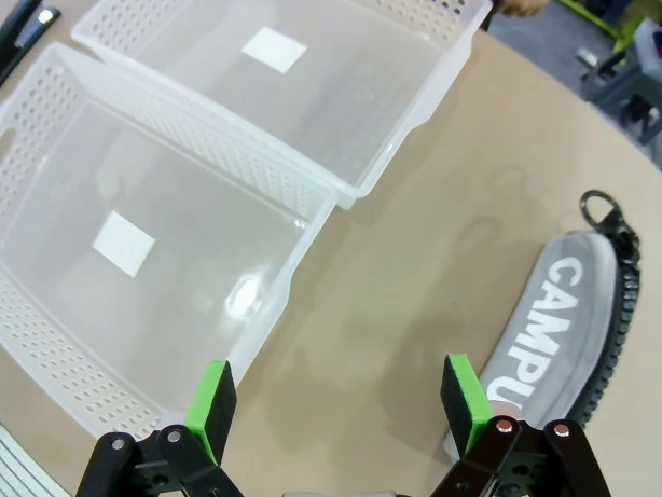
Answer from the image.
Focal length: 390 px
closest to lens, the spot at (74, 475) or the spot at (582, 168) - The spot at (74, 475)
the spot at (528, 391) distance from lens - 229 millimeters
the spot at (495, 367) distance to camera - 265 millimeters
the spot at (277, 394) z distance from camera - 274 millimeters
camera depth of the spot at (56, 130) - 293 millimeters
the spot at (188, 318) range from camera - 279 millimeters
